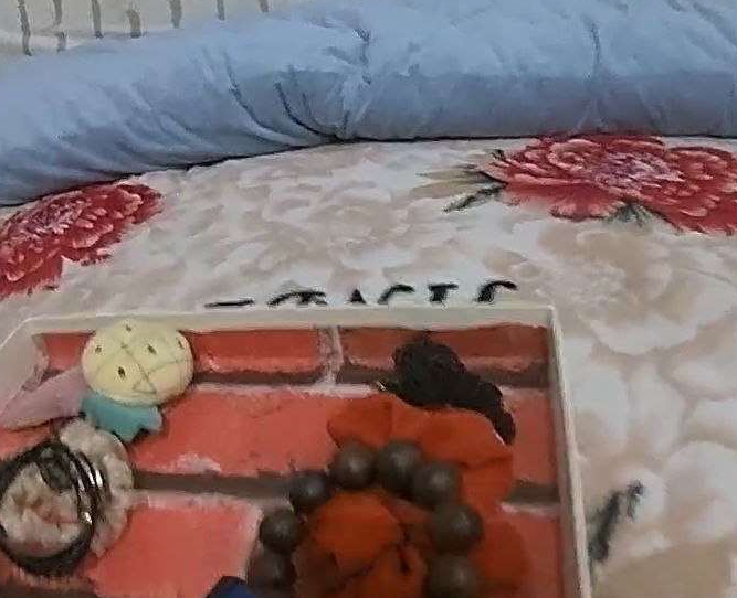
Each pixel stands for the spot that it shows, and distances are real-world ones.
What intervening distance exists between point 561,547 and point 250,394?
0.185m

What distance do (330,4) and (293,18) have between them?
2.52 inches

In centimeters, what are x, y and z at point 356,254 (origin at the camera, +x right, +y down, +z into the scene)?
(-0.9, -3.2, 48.2)

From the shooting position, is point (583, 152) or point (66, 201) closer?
point (583, 152)

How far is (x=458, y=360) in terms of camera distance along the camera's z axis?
0.344m

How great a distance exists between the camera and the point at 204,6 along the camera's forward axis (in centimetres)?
108.8

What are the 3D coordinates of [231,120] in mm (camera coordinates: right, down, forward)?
(-157, -197, 732)

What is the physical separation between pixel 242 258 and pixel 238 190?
0.164 m

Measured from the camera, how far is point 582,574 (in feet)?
0.627

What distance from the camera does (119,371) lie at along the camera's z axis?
0.332m

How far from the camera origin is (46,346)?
16.07 inches

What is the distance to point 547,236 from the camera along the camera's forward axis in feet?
1.521

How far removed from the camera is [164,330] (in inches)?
14.05

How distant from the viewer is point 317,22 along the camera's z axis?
77.3 cm

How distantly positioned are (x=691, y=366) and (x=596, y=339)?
0.185ft

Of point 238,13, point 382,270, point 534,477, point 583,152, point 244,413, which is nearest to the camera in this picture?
point 534,477

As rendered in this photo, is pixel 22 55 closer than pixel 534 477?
No

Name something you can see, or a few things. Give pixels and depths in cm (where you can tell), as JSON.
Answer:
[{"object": "brown bead bracelet", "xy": [366, 542]}, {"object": "orange scrunchie", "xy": [475, 446], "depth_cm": 25.1}]
